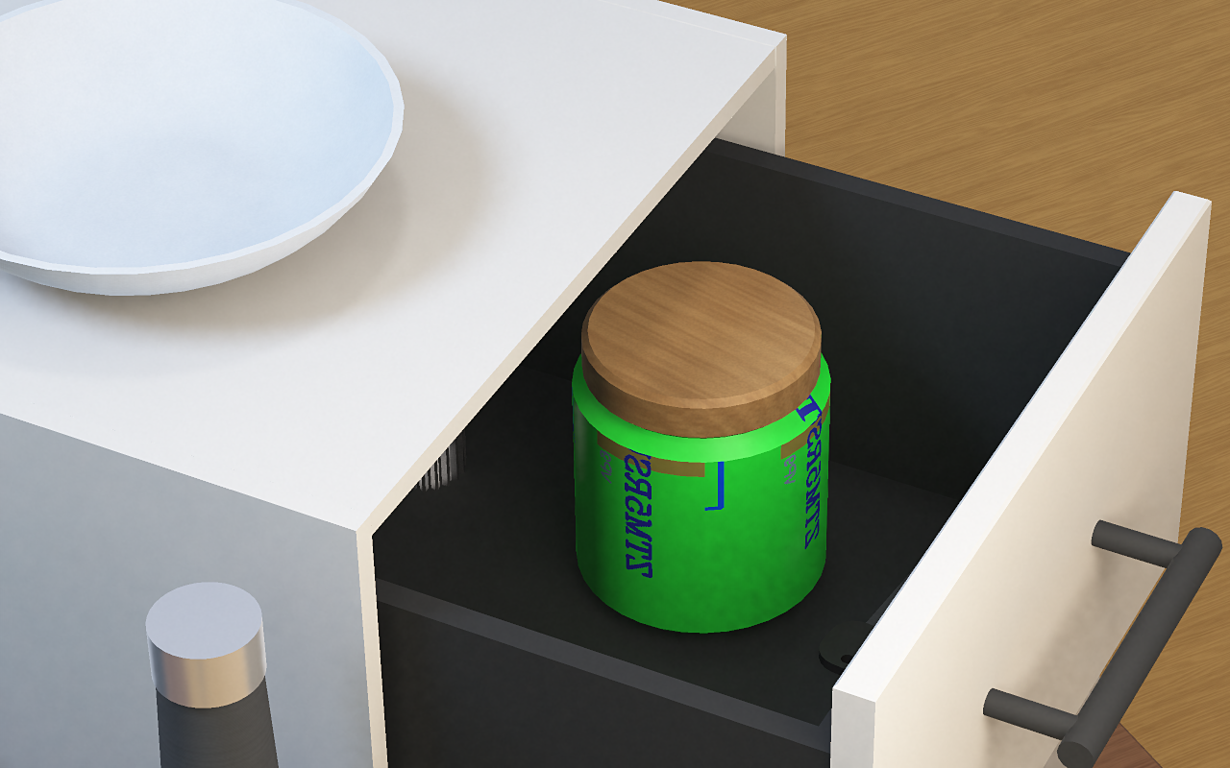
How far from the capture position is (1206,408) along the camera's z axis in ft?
8.32

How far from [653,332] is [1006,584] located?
16.1 cm

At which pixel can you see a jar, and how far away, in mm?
(701, 447), 1154 mm

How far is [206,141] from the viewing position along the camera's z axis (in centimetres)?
115.7

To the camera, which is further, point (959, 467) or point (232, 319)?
point (959, 467)

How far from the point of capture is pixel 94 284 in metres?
1.06

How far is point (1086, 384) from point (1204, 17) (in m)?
1.87

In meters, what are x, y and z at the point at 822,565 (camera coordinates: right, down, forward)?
(0.065, 0.057, 1.216)

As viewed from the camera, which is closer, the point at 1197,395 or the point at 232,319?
the point at 232,319

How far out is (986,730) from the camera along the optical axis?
1087 millimetres

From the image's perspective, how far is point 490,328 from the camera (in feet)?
3.58

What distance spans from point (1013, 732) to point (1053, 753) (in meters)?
0.14

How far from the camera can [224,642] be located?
0.99 metres

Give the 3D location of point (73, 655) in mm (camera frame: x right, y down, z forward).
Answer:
(-155, 78, 1108)

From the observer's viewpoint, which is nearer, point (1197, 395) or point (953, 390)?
point (953, 390)

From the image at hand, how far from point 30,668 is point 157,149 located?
15.9 cm

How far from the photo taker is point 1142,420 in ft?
3.77

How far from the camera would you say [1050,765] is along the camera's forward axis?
1256mm
